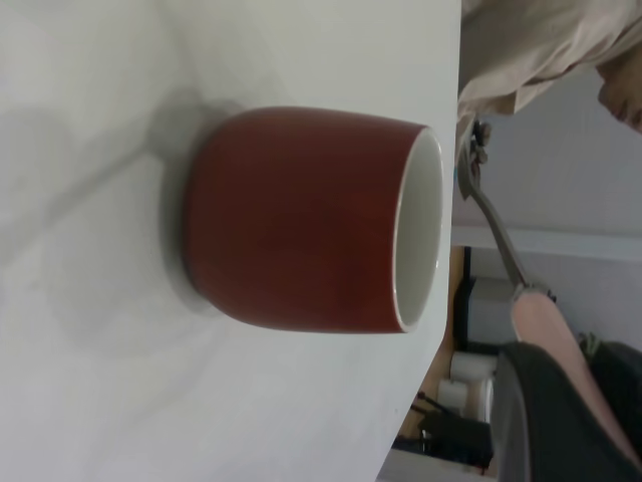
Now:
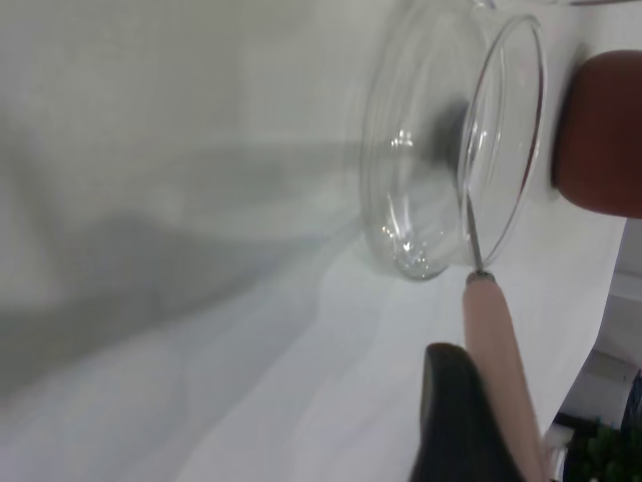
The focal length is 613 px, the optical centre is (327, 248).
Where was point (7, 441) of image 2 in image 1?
out of view
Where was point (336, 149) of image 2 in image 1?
out of view
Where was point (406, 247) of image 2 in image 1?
out of view
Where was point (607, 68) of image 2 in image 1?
[221, 146]
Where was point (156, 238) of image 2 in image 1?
out of view
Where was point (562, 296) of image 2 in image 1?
[332, 361]
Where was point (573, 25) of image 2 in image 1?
[145, 97]
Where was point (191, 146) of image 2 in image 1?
out of view
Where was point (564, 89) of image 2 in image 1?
[170, 182]
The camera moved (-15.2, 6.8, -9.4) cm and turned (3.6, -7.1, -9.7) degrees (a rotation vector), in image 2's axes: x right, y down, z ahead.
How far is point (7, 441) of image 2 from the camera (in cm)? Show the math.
In image 1: out of view, so can't triangulate
Estimated depth ≈ 8.8 cm
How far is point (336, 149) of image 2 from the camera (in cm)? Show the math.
In image 1: out of view, so can't triangulate
Estimated depth ≈ 14.7 cm
